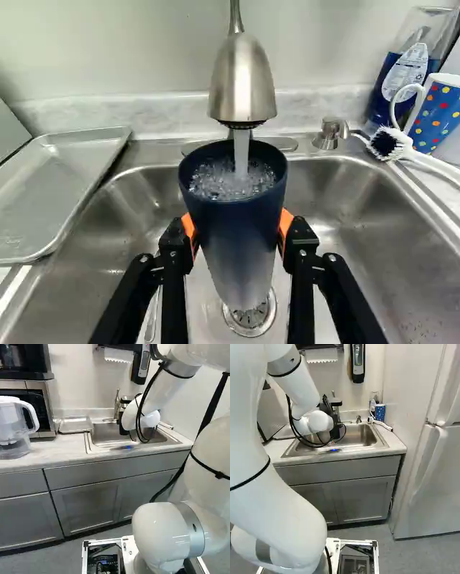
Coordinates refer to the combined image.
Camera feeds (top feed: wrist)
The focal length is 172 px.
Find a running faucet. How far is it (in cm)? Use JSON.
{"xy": [244, 80], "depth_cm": 11.5}
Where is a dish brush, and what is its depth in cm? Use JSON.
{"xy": [388, 145], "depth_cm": 32.2}
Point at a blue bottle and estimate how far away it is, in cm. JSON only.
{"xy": [406, 75], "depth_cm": 32.3}
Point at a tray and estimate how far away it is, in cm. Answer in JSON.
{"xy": [61, 187], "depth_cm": 30.1}
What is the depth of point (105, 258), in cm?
29.7
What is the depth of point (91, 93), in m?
0.383
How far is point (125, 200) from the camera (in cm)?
34.6
